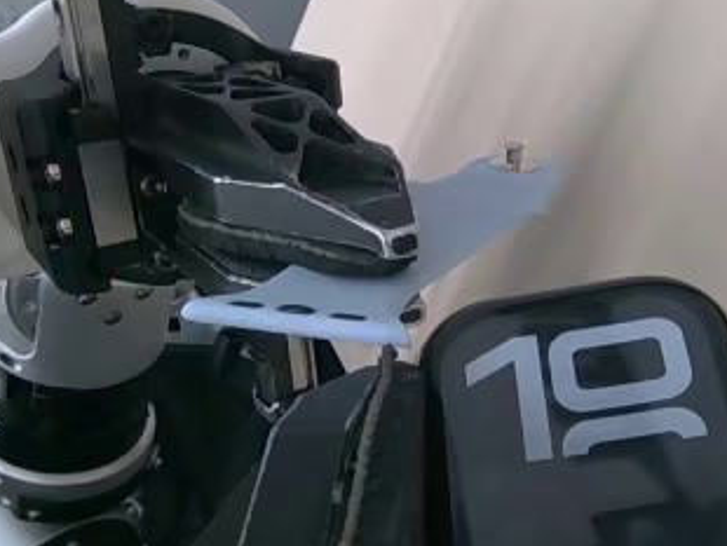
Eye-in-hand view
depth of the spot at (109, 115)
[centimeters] About 16 centimeters
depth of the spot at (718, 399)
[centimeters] About 8 centimeters
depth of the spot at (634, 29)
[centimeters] About 27 centimeters
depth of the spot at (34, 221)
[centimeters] About 17 centimeters
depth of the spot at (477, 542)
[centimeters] About 8 centimeters
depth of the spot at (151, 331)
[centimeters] About 29 centimeters
